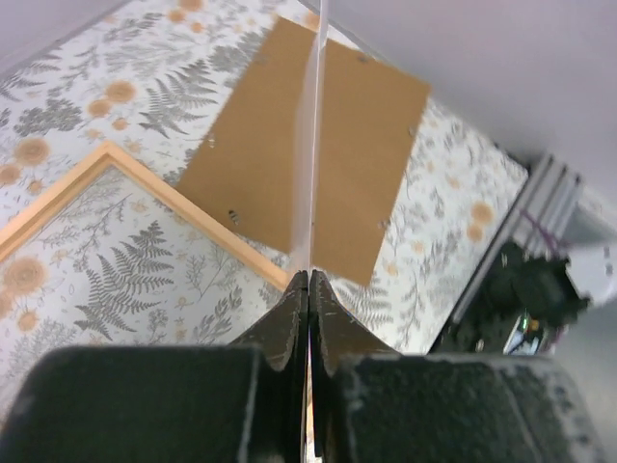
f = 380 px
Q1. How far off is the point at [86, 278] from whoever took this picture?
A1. 0.466 metres.

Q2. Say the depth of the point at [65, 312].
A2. 0.449 metres.

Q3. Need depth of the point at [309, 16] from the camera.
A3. 0.686 metres.

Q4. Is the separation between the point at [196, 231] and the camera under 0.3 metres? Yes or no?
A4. No.

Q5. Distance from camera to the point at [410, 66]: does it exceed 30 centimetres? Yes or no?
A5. Yes.

